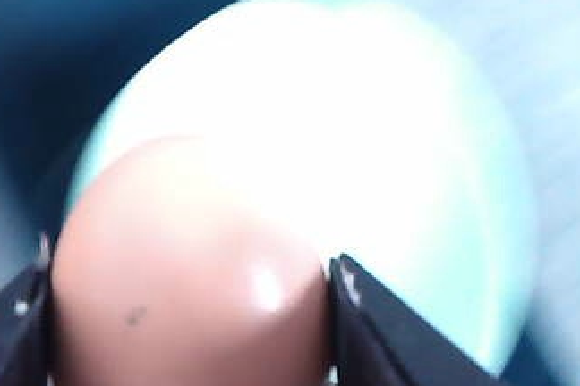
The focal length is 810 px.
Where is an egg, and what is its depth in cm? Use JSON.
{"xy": [194, 356], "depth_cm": 10.7}
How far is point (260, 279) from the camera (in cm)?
11.1
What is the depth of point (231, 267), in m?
0.110
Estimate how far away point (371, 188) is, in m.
0.290
